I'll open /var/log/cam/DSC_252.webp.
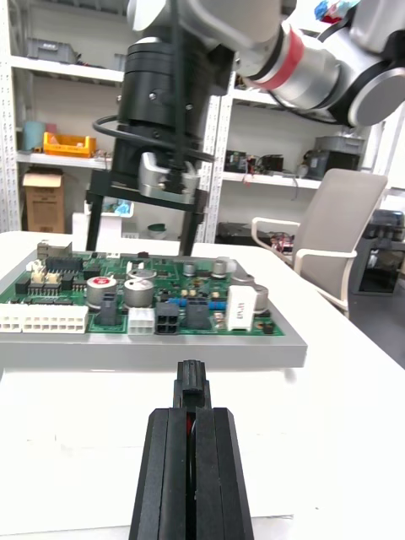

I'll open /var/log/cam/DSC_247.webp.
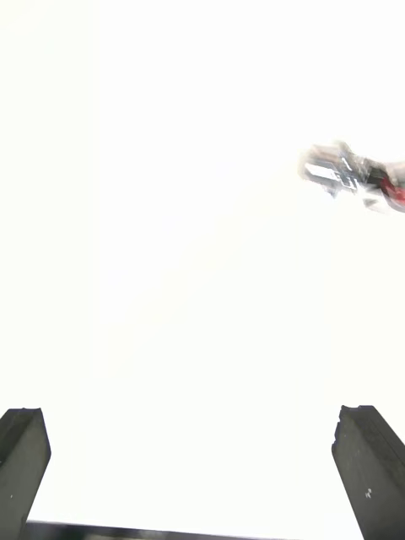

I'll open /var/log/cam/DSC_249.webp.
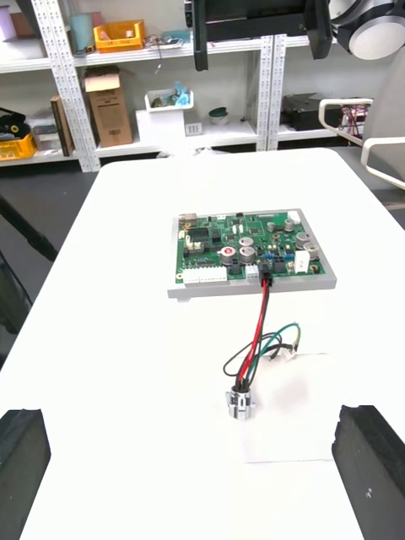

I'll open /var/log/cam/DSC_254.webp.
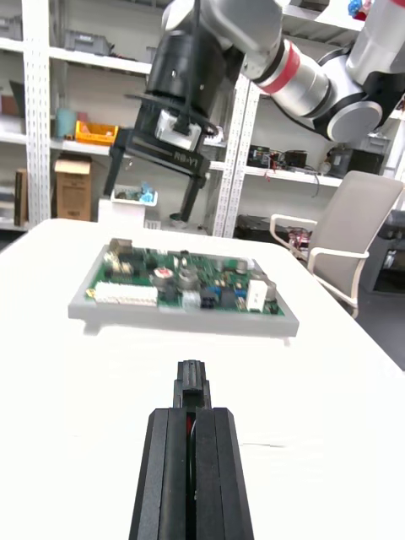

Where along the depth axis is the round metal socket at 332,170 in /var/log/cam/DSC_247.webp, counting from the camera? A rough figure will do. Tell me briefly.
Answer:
Roughly 0.2 metres from the viewpoint.
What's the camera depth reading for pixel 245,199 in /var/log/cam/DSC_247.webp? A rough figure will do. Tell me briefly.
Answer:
Approximately 0.2 metres.
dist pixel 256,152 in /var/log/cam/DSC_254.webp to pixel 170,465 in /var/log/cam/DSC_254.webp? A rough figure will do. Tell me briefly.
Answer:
Just about 2.7 metres.
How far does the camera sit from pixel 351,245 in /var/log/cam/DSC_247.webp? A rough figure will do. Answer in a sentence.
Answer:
Its depth is about 0.2 metres.
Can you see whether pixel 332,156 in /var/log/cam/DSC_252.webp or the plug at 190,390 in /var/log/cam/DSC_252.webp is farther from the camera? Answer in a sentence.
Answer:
Pixel 332,156 in /var/log/cam/DSC_252.webp is more distant.
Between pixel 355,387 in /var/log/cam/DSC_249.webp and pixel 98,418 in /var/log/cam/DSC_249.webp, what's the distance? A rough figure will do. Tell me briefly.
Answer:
About 0.3 metres apart.
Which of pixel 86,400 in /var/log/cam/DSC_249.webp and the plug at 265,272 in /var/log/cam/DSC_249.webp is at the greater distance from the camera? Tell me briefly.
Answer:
Pixel 86,400 in /var/log/cam/DSC_249.webp, I'd say.
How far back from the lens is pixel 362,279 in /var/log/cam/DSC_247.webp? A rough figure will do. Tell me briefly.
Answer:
About 0.2 metres from the camera.
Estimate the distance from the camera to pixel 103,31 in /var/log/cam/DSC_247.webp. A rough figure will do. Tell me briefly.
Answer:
0.2 metres or so.
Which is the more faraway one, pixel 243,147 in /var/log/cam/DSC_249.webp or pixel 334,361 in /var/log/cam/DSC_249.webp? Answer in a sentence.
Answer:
I think pixel 243,147 in /var/log/cam/DSC_249.webp.
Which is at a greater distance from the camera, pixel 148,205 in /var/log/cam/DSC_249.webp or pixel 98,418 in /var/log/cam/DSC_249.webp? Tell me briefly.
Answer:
Pixel 148,205 in /var/log/cam/DSC_249.webp.
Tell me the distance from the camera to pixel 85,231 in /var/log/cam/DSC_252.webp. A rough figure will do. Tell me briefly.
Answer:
Approximately 2.4 metres.
